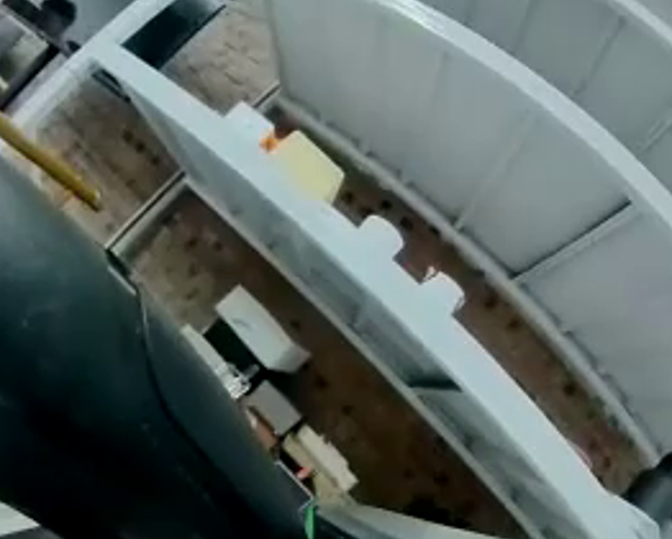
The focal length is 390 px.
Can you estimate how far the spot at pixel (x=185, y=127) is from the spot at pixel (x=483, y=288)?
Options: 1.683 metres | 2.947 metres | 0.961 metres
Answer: 0.961 metres
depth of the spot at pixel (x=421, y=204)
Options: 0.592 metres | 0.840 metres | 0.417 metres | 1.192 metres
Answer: 1.192 metres
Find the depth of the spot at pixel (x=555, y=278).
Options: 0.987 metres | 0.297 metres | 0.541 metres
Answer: 0.987 metres
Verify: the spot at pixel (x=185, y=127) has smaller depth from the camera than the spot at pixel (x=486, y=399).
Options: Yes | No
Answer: No
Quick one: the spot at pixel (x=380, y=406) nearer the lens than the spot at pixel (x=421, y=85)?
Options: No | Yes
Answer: No
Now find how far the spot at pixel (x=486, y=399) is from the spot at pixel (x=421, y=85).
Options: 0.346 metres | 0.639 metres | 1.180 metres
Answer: 0.639 metres
